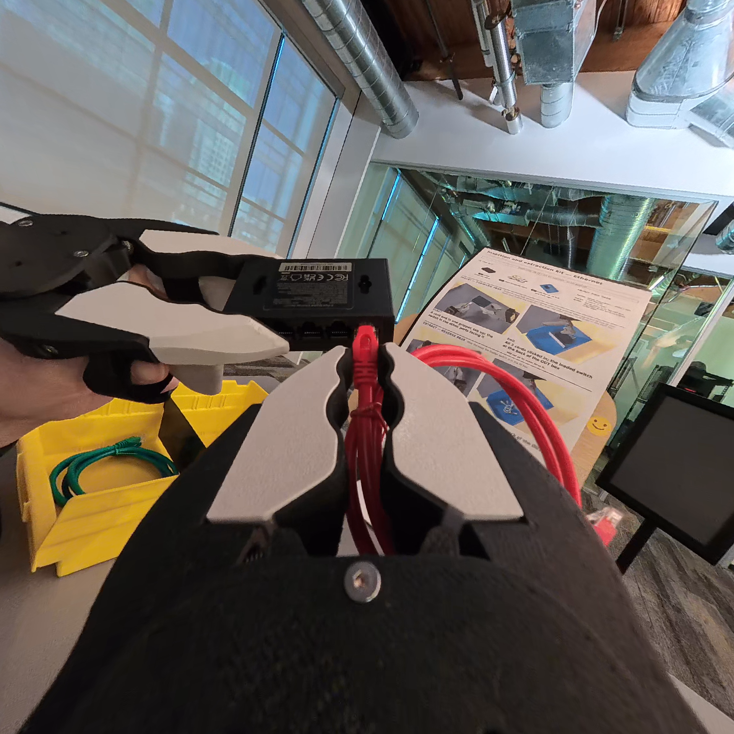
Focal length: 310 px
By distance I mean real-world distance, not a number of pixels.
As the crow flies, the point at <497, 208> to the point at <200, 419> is 4.64 m.
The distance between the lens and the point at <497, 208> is 4.08 m.
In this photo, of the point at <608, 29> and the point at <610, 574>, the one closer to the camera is the point at <610, 574>.
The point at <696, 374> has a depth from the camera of 3.94 m.
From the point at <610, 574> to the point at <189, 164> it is 3.27 m.
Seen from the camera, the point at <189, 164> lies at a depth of 2.46 m.
